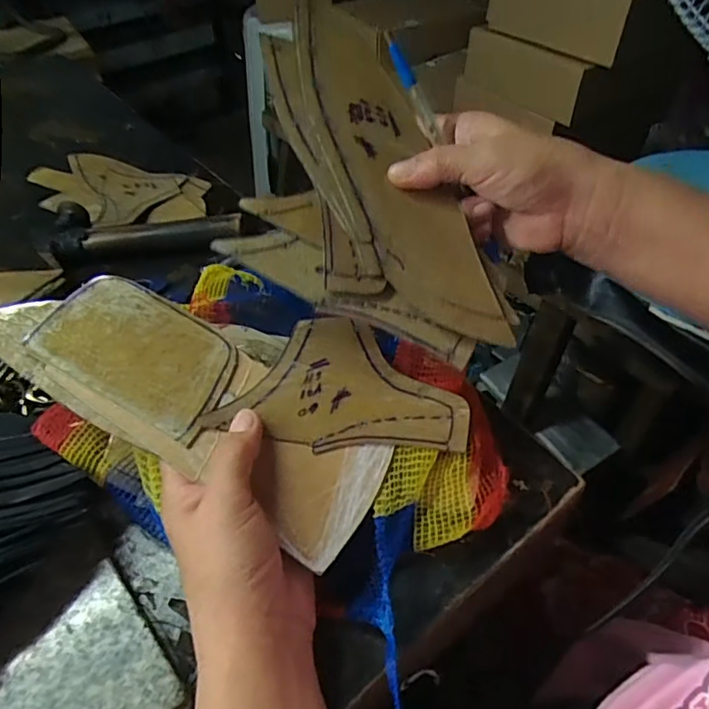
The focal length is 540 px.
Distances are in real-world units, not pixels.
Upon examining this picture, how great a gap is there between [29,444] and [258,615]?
18.0 centimetres

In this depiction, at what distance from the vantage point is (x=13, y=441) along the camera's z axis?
31.6 centimetres

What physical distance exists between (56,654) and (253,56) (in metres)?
1.720

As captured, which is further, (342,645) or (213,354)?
(213,354)

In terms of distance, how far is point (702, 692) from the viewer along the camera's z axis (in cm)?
29.8

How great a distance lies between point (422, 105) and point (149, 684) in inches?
12.81

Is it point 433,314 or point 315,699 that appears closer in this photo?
point 315,699

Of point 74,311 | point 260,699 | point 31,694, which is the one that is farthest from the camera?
point 74,311

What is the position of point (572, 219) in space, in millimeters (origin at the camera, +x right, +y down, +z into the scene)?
(121, -75, 302)

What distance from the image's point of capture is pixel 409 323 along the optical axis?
0.291m

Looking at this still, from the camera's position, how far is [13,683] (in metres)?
0.250

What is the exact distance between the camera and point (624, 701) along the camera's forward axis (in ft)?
1.014

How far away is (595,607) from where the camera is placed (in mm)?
489

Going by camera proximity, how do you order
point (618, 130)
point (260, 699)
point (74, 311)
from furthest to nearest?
point (618, 130) → point (74, 311) → point (260, 699)

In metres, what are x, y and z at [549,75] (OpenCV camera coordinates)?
(0.271, -0.388, 0.754)

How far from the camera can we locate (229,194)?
565mm

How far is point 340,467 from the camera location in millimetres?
288

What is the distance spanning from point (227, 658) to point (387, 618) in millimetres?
75

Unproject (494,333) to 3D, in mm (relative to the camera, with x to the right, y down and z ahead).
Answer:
(75, -11, 290)

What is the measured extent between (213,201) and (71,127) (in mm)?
295

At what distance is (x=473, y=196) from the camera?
31.1 cm

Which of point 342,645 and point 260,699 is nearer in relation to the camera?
point 260,699

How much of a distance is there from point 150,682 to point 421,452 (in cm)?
16.9
